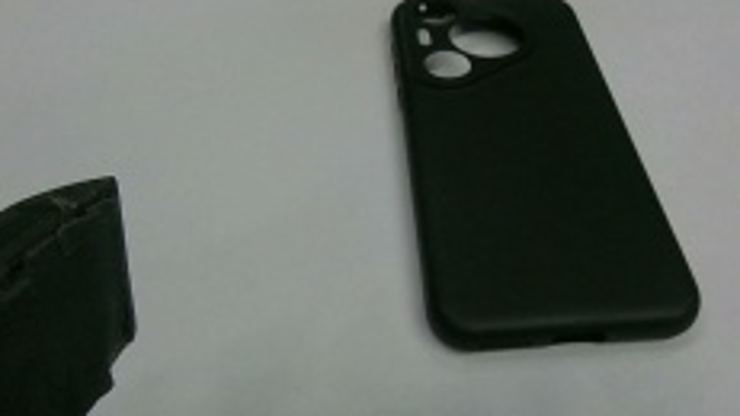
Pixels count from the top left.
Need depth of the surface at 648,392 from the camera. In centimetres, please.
Roughly 18.2 cm from the viewpoint.

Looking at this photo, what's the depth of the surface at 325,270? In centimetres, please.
About 21.0 cm.

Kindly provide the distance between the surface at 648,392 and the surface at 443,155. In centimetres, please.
9.5 cm

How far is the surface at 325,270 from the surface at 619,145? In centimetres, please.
approx 10.7 cm

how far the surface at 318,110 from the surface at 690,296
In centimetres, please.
The distance is about 14.1 cm.

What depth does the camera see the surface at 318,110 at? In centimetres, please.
Somewhere near 25.7 cm.

